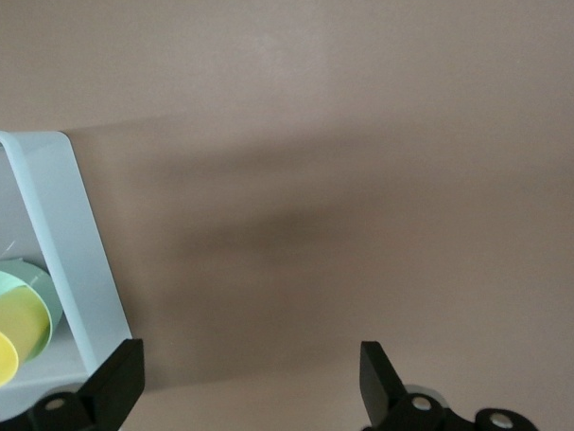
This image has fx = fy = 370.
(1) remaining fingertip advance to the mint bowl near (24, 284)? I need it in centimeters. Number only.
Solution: 22.5
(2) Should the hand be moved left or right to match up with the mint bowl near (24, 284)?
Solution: left
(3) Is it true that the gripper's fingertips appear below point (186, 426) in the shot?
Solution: no
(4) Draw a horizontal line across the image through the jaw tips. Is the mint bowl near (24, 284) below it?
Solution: no
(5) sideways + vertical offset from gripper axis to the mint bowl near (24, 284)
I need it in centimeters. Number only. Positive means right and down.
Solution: -26.4, 4.1
